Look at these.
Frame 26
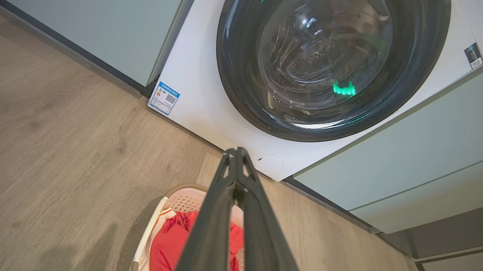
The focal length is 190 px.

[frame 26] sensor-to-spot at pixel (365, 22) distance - 39 centimeters
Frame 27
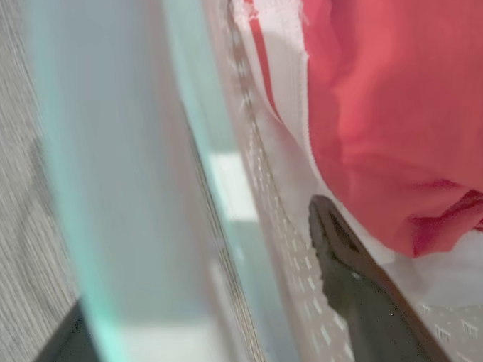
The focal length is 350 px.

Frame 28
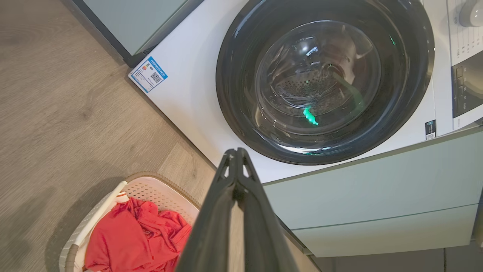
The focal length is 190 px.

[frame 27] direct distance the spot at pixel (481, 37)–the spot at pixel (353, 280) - 10 centimeters
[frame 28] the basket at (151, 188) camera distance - 42 centimeters
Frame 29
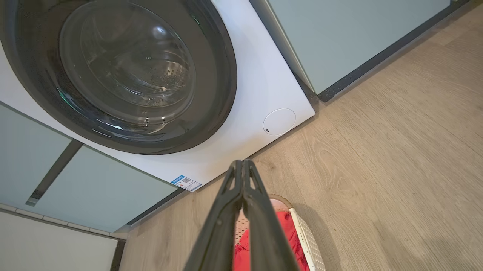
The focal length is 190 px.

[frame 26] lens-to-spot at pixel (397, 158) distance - 65 centimeters
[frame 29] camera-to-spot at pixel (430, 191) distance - 36 centimeters
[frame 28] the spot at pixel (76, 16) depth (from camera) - 51 centimeters
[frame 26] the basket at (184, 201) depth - 45 centimeters
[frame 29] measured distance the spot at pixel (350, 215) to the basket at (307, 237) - 16 centimeters
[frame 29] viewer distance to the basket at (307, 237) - 34 centimeters
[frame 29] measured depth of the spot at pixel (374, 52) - 52 centimeters
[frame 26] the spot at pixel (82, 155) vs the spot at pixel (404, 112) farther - the spot at pixel (404, 112)
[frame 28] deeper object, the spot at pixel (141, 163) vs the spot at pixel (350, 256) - the spot at pixel (350, 256)
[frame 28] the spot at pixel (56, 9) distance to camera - 47 centimeters
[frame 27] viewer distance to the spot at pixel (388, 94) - 12 centimeters
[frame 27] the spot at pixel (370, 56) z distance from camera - 12 centimeters
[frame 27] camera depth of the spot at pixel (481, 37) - 11 centimeters
